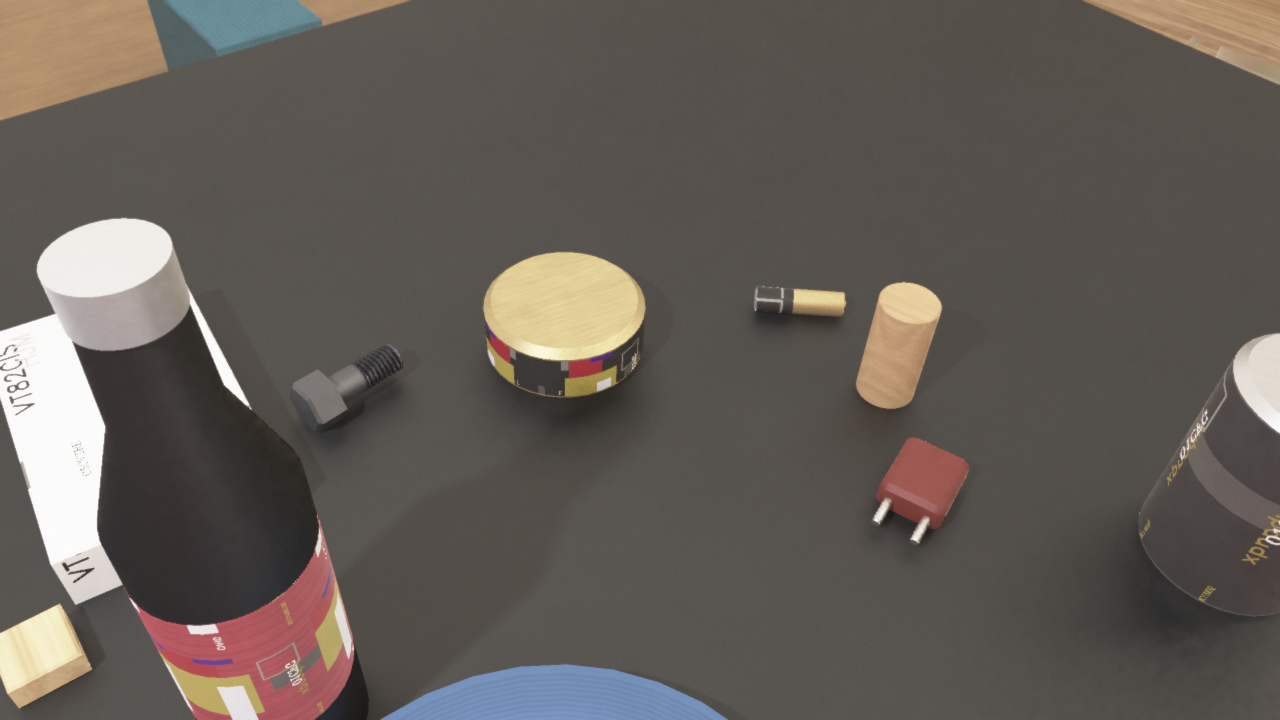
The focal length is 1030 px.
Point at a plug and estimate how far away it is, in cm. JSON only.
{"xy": [921, 486], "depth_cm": 48.4}
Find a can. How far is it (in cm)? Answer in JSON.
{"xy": [564, 324], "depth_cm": 52.7}
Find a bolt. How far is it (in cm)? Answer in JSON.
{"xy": [342, 387], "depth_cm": 51.2}
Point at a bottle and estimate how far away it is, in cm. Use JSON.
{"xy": [200, 494], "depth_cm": 28.3}
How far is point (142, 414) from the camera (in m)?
0.265
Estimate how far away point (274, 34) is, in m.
1.831
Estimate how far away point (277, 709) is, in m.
0.350
